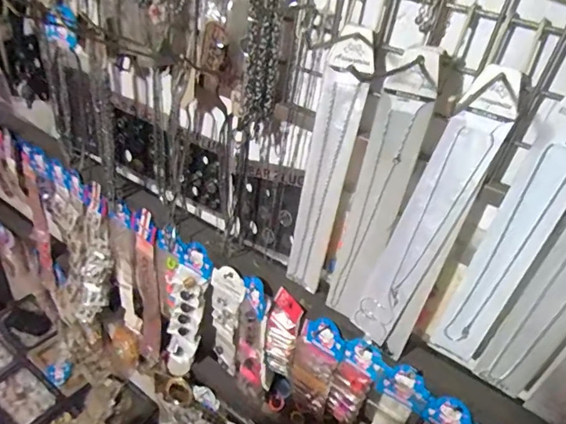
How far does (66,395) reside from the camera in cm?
100.1

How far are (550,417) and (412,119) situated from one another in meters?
0.29

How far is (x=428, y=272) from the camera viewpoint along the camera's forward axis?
0.40m

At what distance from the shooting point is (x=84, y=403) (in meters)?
0.98

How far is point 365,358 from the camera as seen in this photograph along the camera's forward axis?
1.546ft

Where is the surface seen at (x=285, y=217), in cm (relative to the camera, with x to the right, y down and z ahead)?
(0.3, 0.7, 50.7)

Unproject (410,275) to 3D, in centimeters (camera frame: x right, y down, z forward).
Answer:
(11.6, 5.8, 40.7)

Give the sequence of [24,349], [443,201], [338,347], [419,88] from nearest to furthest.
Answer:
[419,88]
[443,201]
[338,347]
[24,349]

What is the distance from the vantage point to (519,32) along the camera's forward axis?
32.5 cm

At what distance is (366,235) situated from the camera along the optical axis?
0.41 metres

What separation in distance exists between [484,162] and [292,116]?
0.18 metres

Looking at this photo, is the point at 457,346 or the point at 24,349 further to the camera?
the point at 24,349

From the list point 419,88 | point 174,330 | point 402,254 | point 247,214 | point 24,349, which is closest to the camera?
point 419,88

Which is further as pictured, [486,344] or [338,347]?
[338,347]

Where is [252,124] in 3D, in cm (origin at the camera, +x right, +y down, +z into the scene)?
(-3.1, -8.8, 44.7)

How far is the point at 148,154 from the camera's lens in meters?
0.60

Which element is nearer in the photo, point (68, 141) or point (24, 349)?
point (68, 141)

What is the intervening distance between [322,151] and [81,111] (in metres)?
0.42

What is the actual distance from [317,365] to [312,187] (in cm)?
21.5

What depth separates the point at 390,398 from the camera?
469 mm

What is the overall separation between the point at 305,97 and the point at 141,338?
52.9cm

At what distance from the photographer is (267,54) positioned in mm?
407

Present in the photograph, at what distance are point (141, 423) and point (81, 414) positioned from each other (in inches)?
5.04
